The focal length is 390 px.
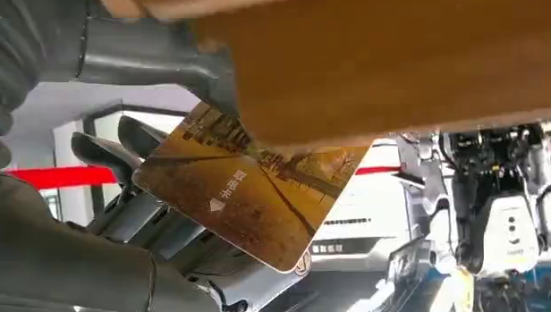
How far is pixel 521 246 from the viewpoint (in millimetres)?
1749

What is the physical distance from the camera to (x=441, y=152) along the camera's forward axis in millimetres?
1922

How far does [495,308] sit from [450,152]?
0.801 meters

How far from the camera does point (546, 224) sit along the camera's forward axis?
1886 mm

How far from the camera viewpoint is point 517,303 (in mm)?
1850

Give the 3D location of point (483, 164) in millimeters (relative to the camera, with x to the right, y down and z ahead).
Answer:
(1014, 44, 1877)

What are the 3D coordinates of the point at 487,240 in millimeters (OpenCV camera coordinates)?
(984, 391, 1770)

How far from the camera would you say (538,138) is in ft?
6.353

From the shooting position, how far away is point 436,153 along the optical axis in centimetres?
191.1

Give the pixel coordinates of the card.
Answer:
[250, 189]

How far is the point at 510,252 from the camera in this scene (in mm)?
1751

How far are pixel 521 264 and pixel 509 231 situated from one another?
0.158 meters

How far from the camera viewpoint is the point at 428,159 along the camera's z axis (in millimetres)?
1900
